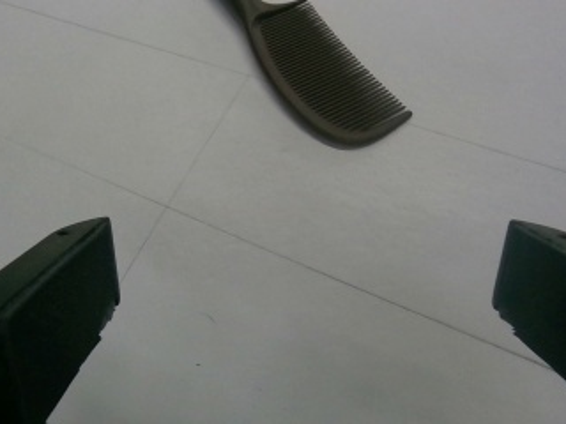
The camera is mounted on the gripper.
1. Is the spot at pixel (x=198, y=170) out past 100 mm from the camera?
Yes.
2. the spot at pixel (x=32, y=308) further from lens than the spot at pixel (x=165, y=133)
No.
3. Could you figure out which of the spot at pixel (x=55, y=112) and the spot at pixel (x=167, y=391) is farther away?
The spot at pixel (x=55, y=112) is the more distant one.
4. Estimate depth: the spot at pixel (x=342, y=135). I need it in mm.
Roughly 201 mm.
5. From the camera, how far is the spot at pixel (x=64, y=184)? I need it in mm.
202 mm, roughly.
